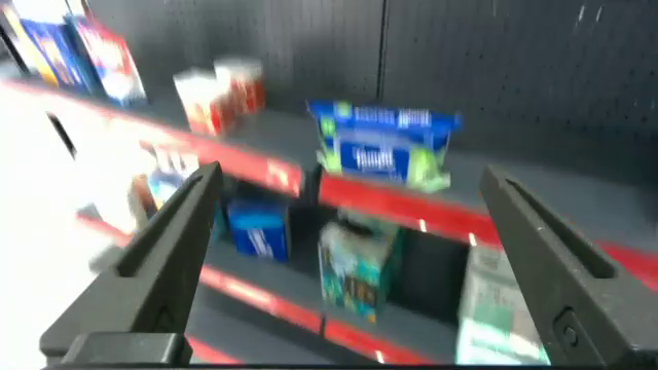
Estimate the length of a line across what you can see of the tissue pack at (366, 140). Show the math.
Physical span ≈ 16.6 cm
Edges: (320, 133), (444, 153)
Span in the image = √((444 − 320)² + (153 − 133)²) = 126 px
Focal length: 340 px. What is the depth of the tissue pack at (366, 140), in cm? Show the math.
Depth = focal length × physical span / span in the image = 340 × 16.6 / 126 = 44.8 cm
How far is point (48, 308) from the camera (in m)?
1.215
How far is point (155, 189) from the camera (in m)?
0.807
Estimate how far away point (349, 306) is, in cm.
73.5
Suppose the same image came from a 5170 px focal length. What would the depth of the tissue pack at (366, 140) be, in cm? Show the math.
Depth = focal length × physical span / span in the image = 5170 × 16.6 / 126 = 681.1 cm
